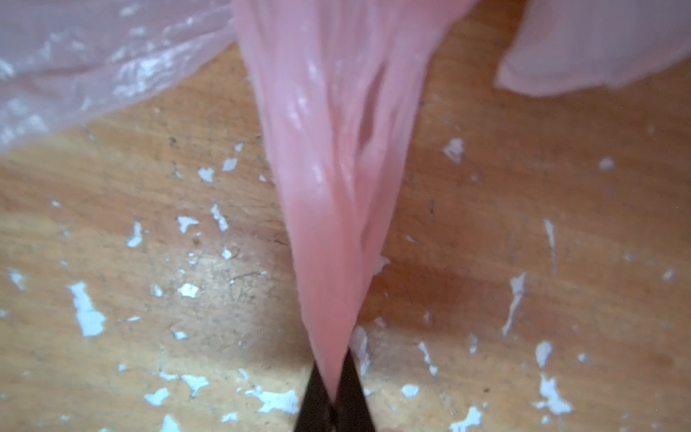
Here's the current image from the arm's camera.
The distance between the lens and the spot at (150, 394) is 0.103 m.
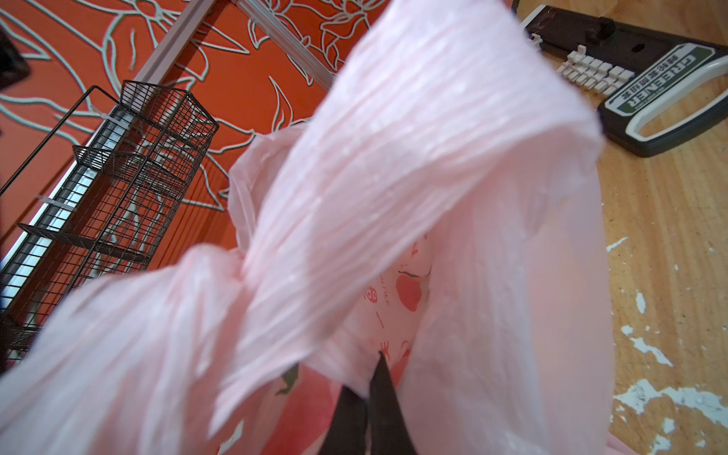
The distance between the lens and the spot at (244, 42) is 0.626 m.
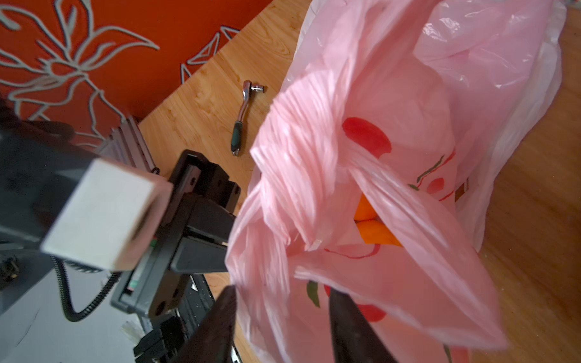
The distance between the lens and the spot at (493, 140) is 0.287 m.
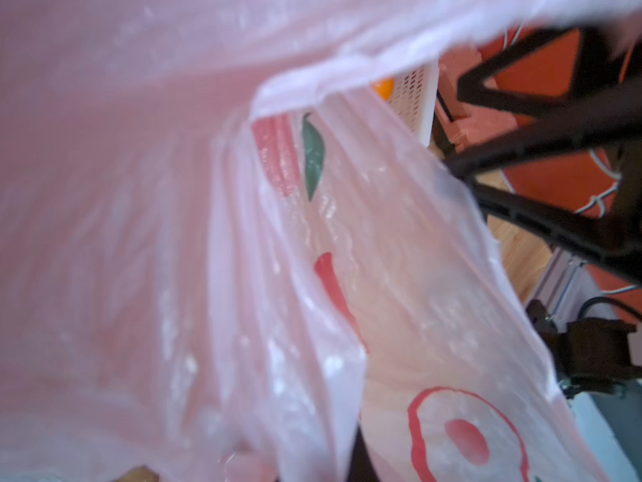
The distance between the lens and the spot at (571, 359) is 0.386 m.
